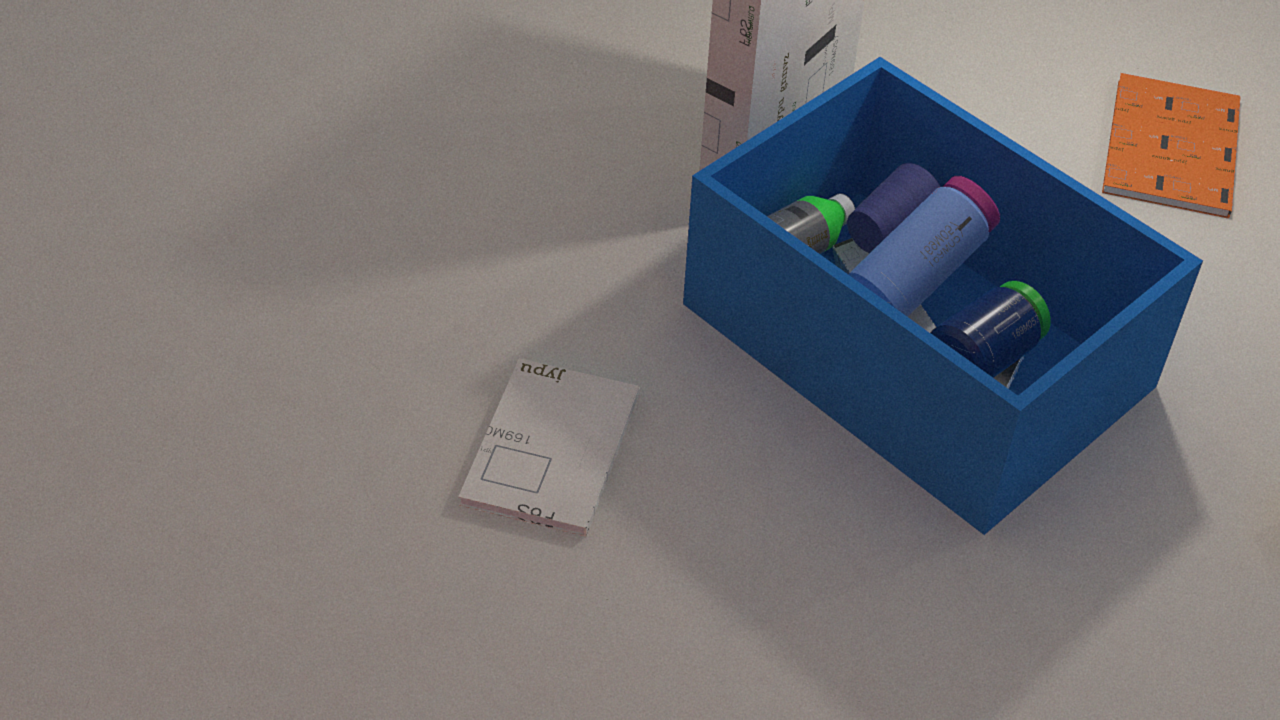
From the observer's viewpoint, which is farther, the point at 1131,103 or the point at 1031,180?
the point at 1131,103

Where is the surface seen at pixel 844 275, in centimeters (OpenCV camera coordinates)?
(17.8, -7.3, 158.4)

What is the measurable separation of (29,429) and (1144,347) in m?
1.010

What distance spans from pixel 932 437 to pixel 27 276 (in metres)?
0.889

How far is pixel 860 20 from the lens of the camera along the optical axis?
1891mm

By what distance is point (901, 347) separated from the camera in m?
1.562

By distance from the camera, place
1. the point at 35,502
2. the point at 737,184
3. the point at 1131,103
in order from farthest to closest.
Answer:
the point at 1131,103 > the point at 737,184 > the point at 35,502

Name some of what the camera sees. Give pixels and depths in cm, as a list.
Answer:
- jar (929, 244): 164.8 cm
- book (1173, 145): 195.5 cm

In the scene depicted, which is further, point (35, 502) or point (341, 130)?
point (341, 130)

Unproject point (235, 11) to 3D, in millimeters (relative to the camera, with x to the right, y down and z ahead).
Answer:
(-460, -397, 2075)

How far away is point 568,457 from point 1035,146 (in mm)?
669

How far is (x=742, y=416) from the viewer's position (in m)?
1.696

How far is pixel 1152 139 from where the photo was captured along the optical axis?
196.1 centimetres

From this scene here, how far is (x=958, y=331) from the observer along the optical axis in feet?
5.165

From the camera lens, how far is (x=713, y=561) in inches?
62.37

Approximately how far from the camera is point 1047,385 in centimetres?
150.6

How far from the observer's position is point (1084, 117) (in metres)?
2.000

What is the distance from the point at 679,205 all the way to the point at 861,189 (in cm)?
19.1
